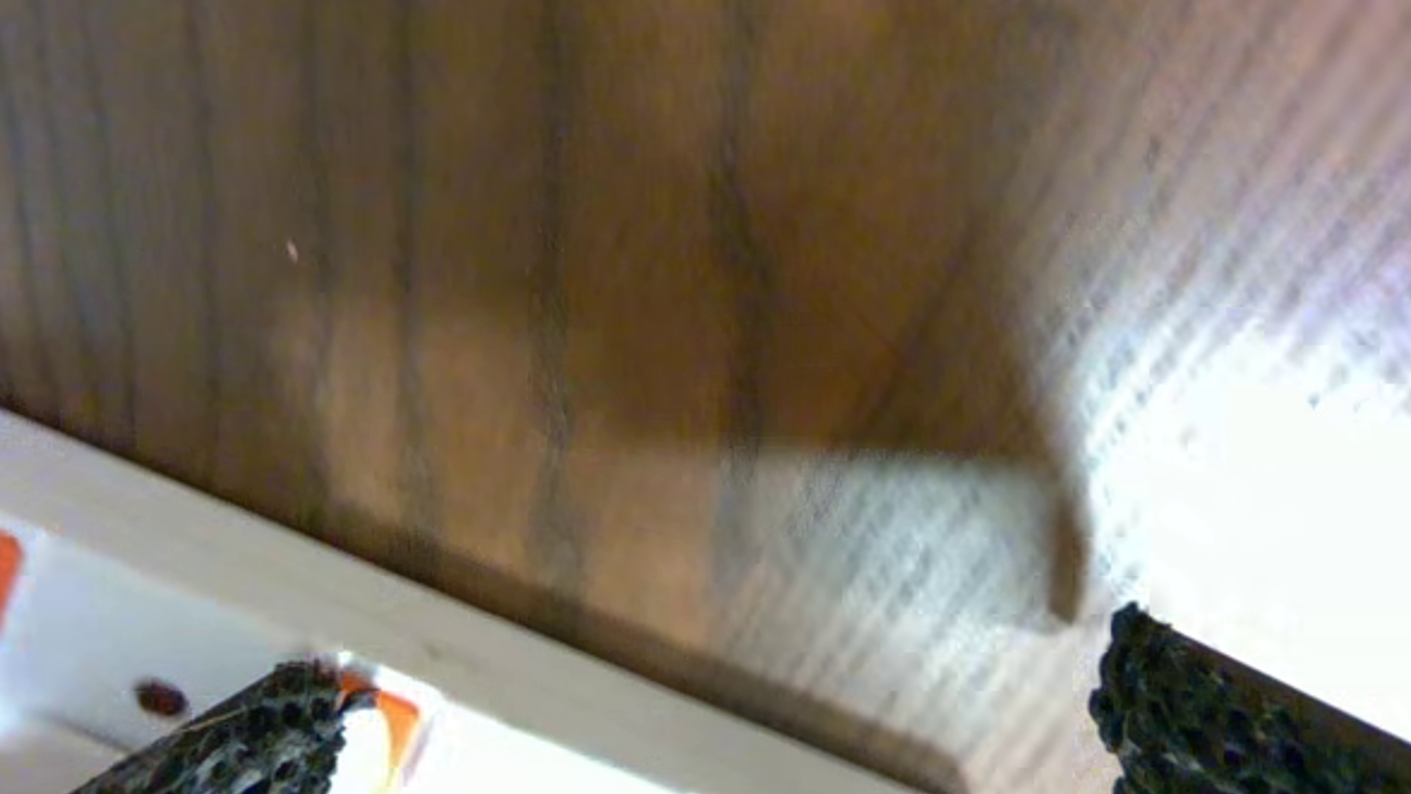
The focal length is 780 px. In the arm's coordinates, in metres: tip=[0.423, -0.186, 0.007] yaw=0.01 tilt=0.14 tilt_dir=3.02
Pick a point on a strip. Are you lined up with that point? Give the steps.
Strip: at (521, 744)
Spot straight below the gripper: (697, 632)
Error right in the picture ≈ -0.020 m
Error up in the picture ≈ -0.006 m
Picture right, in the arm's axes = (cos(yaw), sin(yaw)) = (cos(0.01), sin(0.01)) = (1.000, 0.010)
Picture up, in the arm's axes = (-sin(yaw), cos(yaw)) = (-0.010, 1.000)
Move = error right × picture right + error up × picture up = -0.020 × (1.000, 0.010) + (-0.006) × (-0.010, 1.000) = (-0.020, -0.006) m
New position = tip + move = (0.423, -0.186) + (-0.020, -0.006) = (0.403, -0.192) m
Distance to move = √((-0.020)² + (-0.006)²) = 0.021 m
Lined up (within 0.02 m)? 0.021 ≥ 0.02, so no
